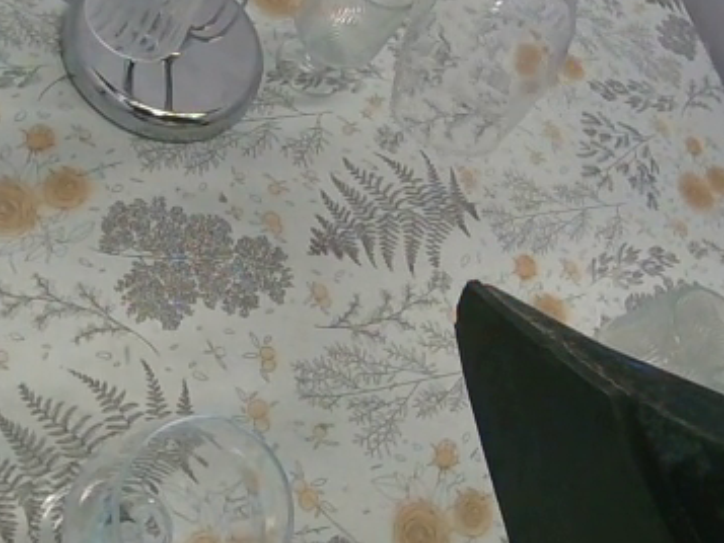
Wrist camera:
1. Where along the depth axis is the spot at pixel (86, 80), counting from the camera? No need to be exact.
Depth: 50 centimetres.
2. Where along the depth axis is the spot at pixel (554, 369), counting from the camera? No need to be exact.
Depth: 11 centimetres.
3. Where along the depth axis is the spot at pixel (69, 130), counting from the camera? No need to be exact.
Depth: 50 centimetres.
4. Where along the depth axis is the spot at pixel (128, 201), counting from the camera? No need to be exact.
Depth: 50 centimetres.
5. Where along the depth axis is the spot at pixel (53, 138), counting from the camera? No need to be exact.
Depth: 49 centimetres.
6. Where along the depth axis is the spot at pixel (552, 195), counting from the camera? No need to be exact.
Depth: 69 centimetres.
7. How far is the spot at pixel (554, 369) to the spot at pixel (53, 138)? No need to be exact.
Looks like 45 centimetres.
